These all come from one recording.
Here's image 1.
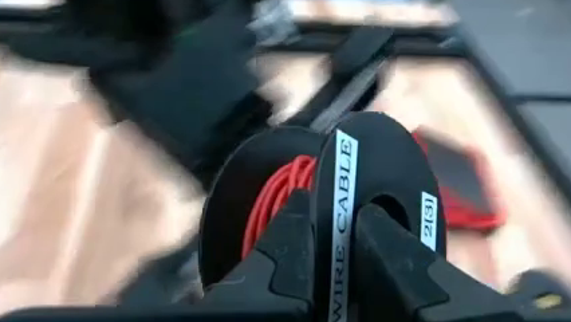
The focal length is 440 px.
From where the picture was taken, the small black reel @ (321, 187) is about 3.7 inches away.
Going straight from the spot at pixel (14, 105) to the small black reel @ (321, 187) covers 20.7 inches.
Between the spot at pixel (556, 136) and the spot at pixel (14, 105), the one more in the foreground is the spot at pixel (14, 105).
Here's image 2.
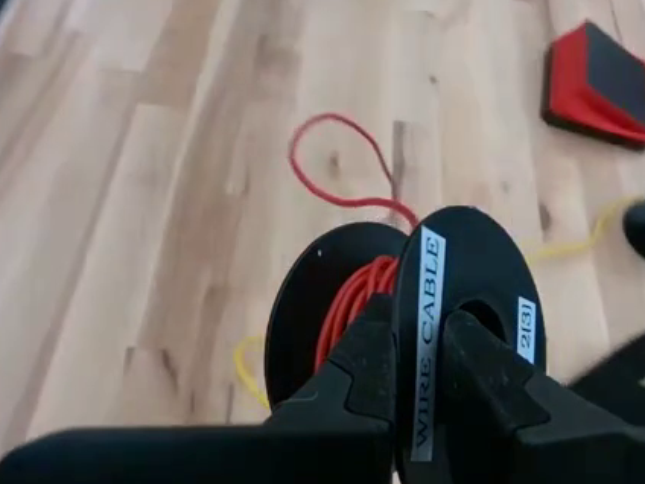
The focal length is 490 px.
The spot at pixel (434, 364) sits 3.6 inches from the camera.
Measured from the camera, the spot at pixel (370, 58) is 18.9 inches away.
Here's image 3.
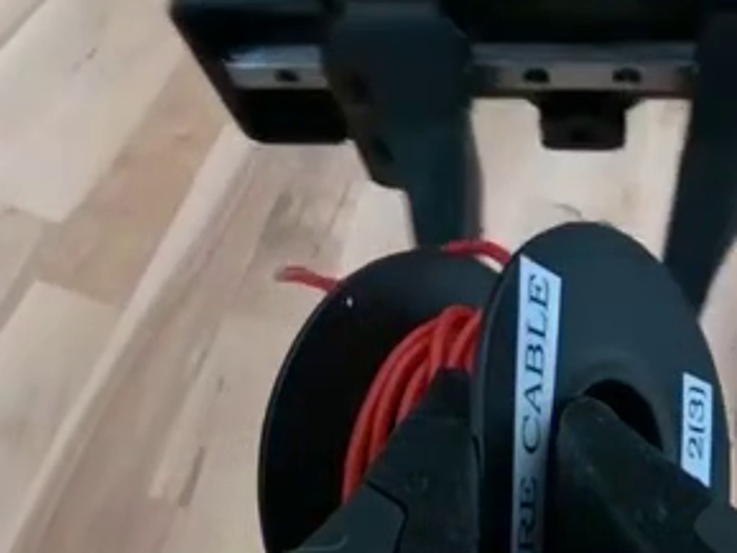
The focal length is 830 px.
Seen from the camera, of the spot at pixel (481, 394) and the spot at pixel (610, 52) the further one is the spot at pixel (610, 52).
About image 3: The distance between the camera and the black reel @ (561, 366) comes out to 4.0 inches.
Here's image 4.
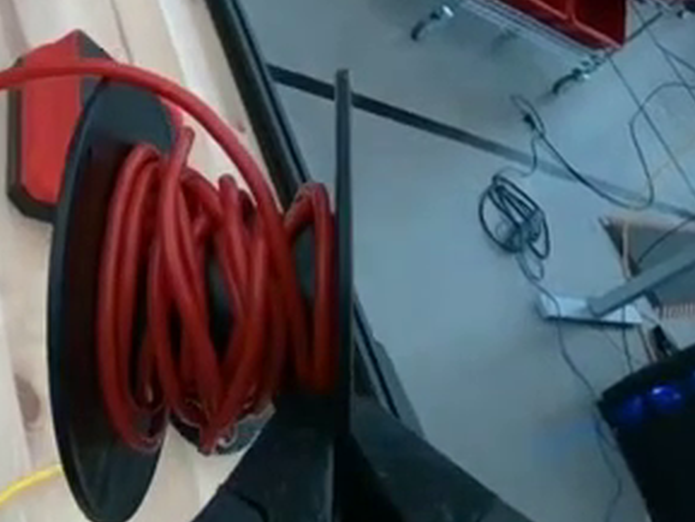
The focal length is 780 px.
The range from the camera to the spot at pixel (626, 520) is 89.3 inches.
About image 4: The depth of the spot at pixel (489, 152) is 119.1 inches.
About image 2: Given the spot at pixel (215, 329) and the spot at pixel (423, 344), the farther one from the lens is the spot at pixel (215, 329).
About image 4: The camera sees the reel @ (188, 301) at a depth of 4.1 inches.
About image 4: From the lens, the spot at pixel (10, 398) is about 13.5 inches away.
